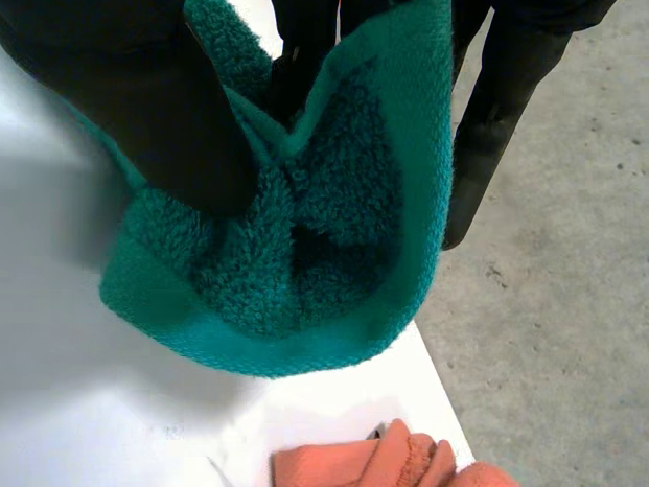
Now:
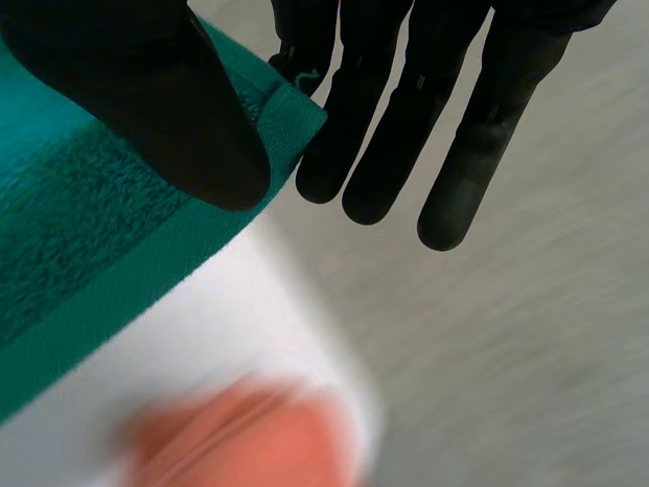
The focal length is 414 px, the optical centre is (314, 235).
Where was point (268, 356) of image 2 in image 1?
[389, 408]
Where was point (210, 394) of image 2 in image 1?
[356, 461]
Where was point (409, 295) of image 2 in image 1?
[538, 354]
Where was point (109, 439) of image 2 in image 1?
out of view
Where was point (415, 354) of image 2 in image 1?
[534, 436]
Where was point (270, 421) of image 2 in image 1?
out of view
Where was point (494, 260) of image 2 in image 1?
out of view
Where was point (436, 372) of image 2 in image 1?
[562, 467]
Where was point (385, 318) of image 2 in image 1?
[498, 380]
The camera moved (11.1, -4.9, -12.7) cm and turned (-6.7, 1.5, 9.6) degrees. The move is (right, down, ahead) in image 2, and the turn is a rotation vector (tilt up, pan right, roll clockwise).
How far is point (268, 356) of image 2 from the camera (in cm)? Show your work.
In image 1: (389, 408)
Lens distortion: small
Without the rotation = (389, 408) rotated by (6.7, -1.5, -9.6) degrees = (398, 340)
Shift in x = 398 - 268 = 130 px
Pixels from centre = 398 - 314 = 84 px
Depth = (focal length · move right - pixels from centre · move ahead) / shift = (414 · 11.1 - 84 · (-12.7)) / 130 = (4595.4 - (-1066.8)) / 130 = 5662.2 / 130 = 43.6 cm
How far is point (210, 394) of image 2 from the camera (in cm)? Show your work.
In image 1: (356, 461)
Lens distortion: small
Without the rotation = (356, 461) rotated by (6.7, -1.5, -9.6) degrees = (374, 393)
Shift in x = 374 - 210 = 164 px
Pixels from centre = 374 - 314 = 60 px
Depth = (focal length · move right - pixels from centre · move ahead) / shift = (414 · 11.1 - 60 · (-12.7)) / 164 = (4595.4 - (-762)) / 164 = 5357.4 / 164 = 32.7 cm
